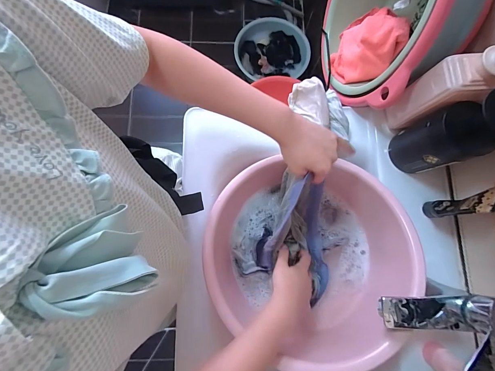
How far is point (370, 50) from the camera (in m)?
0.529
